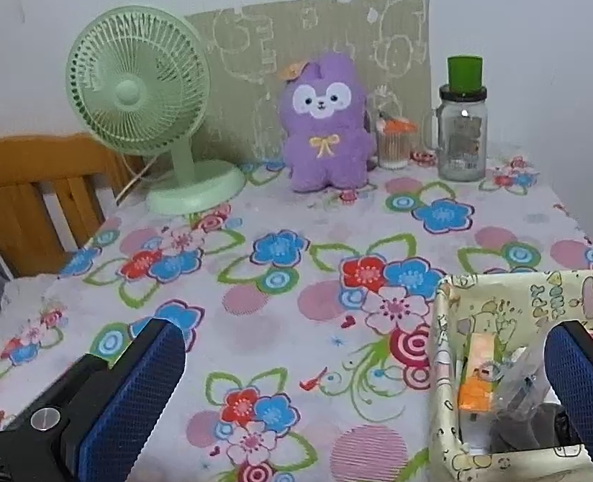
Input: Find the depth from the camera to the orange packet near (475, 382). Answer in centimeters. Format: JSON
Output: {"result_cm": 27.0}
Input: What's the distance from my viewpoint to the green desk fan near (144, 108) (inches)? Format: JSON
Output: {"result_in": 21.7}
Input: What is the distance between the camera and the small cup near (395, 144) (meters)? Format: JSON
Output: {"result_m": 0.687}
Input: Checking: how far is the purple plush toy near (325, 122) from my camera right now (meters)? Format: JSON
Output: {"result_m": 0.648}
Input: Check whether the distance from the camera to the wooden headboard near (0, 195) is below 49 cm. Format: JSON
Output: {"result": false}
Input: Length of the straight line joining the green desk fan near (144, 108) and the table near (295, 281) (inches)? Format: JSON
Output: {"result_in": 11.9}
